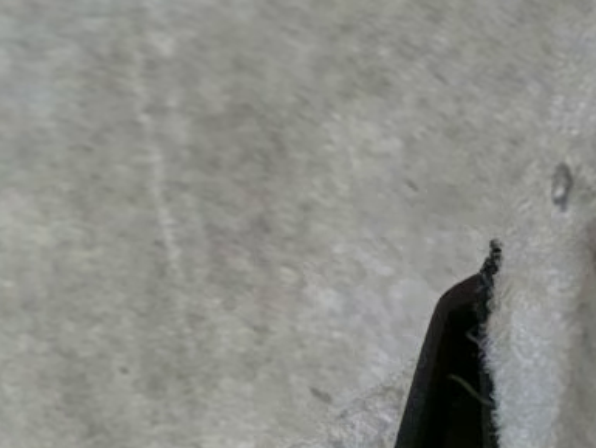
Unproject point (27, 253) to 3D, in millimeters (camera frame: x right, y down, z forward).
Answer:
(-85, 11, 344)

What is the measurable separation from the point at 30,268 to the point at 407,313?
146 millimetres

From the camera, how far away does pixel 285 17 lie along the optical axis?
0.845 ft

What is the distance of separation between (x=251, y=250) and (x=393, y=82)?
0.221 feet

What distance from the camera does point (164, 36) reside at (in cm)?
28.3

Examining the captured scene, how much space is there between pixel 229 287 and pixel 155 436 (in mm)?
67

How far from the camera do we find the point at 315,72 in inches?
10.05

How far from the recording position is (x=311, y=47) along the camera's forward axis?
10.00 inches

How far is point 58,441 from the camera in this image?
0.361 meters

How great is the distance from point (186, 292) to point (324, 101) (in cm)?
7.8

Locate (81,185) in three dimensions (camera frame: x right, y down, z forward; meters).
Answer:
(-0.063, -0.010, 0.319)

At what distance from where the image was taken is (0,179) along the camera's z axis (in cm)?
34.2

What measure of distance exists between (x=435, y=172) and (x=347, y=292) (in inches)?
1.70

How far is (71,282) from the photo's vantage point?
334 millimetres

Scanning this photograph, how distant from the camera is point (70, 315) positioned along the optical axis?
1.111 feet

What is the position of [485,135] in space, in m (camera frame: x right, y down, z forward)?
(0.043, -0.020, 0.230)

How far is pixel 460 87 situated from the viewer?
23.1cm
